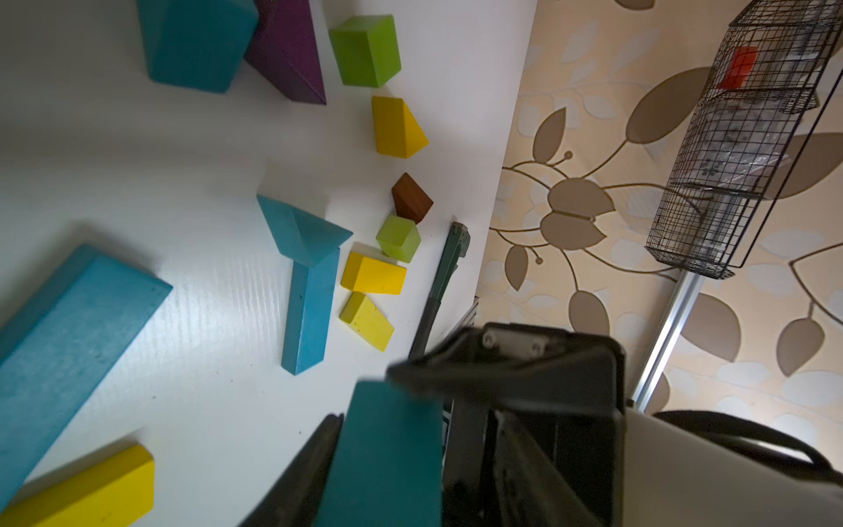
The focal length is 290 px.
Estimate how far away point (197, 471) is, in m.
0.18
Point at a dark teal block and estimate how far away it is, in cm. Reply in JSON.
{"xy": [77, 324], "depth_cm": 10.5}
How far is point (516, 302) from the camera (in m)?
0.77
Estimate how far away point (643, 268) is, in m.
0.62
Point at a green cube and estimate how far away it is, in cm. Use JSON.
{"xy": [364, 41], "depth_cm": 17.3}
